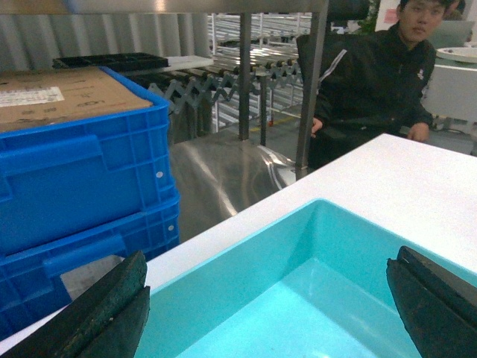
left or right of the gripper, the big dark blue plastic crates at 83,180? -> Left
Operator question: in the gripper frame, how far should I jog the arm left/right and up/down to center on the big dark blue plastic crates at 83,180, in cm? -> Left 22.2 cm and down 12.4 cm
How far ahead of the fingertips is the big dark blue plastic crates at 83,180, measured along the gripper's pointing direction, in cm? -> 27.3 cm
